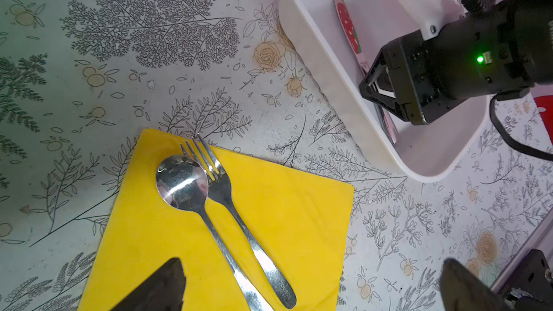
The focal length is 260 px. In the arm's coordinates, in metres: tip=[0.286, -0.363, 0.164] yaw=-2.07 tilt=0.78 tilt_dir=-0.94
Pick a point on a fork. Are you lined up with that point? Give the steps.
Fork: pixel (219, 182)
Going straight down, the gripper lands at: (244, 224)
Error right in the image ~ -0.022 m
Error up in the image ~ 0.032 m
Image right, in the arm's axes = (cos(yaw), sin(yaw)) = (cos(-2.07), sin(-2.07)) = (-0.479, -0.878)
Image up, in the arm's axes = (-sin(yaw), cos(yaw)) = (0.878, -0.479)
Move = error right * image right + error up * image up = -0.022 * (-0.479, -0.878) + 0.032 * (0.878, -0.479) = (0.039, 0.004) m
New position = tip + move = (0.286, -0.363) + (0.039, 0.004) = (0.325, -0.359) m
Length of the move = sqrt(0.039**2 + 0.004**2) = 0.039 m
Lined up (within 0.02 m)? 0.039 >= 0.02, so no
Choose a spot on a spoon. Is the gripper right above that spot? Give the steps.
Spoon: pixel (180, 175)
Going straight down, the gripper lands at: (244, 224)
Error right in the image ~ -0.052 m
Error up in the image ~ 0.037 m
Image right, in the arm's axes = (cos(yaw), sin(yaw)) = (cos(-2.07), sin(-2.07)) = (-0.479, -0.878)
Image up, in the arm's axes = (-sin(yaw), cos(yaw)) = (0.878, -0.479)
Move = error right * image right + error up * image up = -0.052 * (-0.479, -0.878) + 0.037 * (0.878, -0.479) = (0.057, 0.028) m
New position = tip + move = (0.286, -0.363) + (0.057, 0.028) = (0.343, -0.335) m
Length of the move = sqrt(0.057**2 + 0.028**2) = 0.064 m
Lined up (within 0.02 m)? 0.064 >= 0.02, so no
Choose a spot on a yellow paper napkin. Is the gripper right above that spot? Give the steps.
Yellow paper napkin: pixel (292, 204)
Going straight down, the gripper lands at: (244, 224)
Error right in the image ~ 0.044 m
Error up in the image ~ 0.013 m
Image right, in the arm's axes = (cos(yaw), sin(yaw)) = (cos(-2.07), sin(-2.07)) = (-0.479, -0.878)
Image up, in the arm's axes = (-sin(yaw), cos(yaw)) = (0.878, -0.479)
Move = error right * image right + error up * image up = 0.044 * (-0.479, -0.878) + 0.013 * (0.878, -0.479) = (-0.010, -0.045) m
New position = tip + move = (0.286, -0.363) + (-0.010, -0.045) = (0.276, -0.408) m
Length of the move = sqrt((-0.010)**2 + (-0.045)**2) = 0.046 m
Lined up (within 0.02 m)? 0.046 >= 0.02, so no
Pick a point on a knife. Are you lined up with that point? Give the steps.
Knife: pixel (349, 30)
Going straight down, the gripper lands at: (244, 224)
Error right in the image ~ 0.107 m
Error up in the image ~ 0.194 m
Image right, in the arm's axes = (cos(yaw), sin(yaw)) = (cos(-2.07), sin(-2.07)) = (-0.479, -0.878)
Image up, in the arm's axes = (-sin(yaw), cos(yaw)) = (0.878, -0.479)
Move = error right * image right + error up * image up = 0.107 * (-0.479, -0.878) + 0.194 * (0.878, -0.479) = (0.119, -0.187) m
New position = tip + move = (0.286, -0.363) + (0.119, -0.187) = (0.405, -0.550) m
Length of the move = sqrt(0.119**2 + (-0.187)**2) = 0.222 m
Lined up (within 0.02 m)? 0.222 >= 0.02, so no
